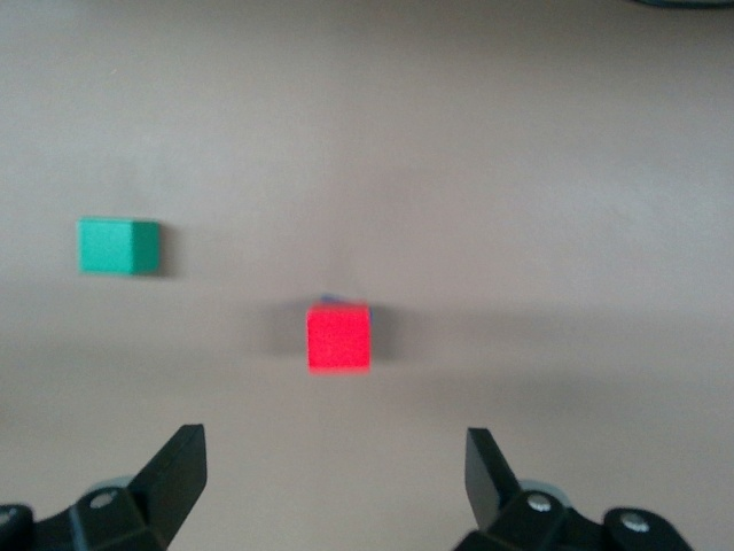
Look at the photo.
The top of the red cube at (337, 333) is 66 millimetres above the tabletop.
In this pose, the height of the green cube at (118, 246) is 48 millimetres.
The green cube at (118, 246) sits 387 millimetres from the camera.
